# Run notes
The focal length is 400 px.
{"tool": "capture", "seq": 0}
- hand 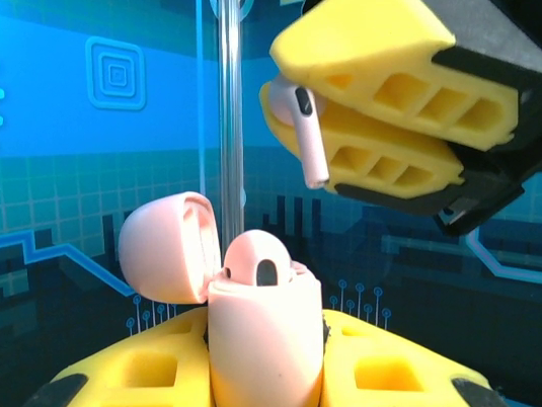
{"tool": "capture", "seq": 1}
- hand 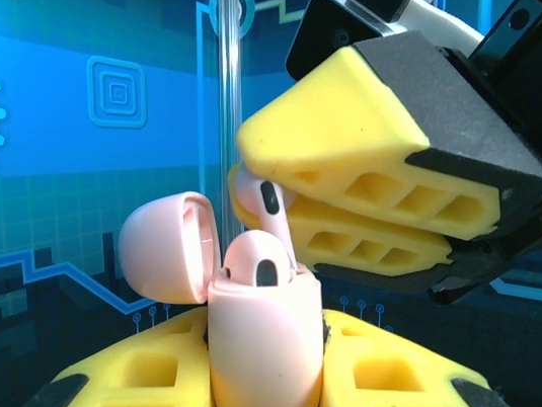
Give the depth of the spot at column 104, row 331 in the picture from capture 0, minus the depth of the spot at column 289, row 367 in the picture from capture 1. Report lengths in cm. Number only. 62.8
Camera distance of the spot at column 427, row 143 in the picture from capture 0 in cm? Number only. 11.7
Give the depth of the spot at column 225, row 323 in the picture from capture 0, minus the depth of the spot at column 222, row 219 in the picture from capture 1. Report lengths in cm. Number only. -84.6
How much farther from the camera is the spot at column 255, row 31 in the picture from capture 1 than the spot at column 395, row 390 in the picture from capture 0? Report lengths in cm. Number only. 77.3
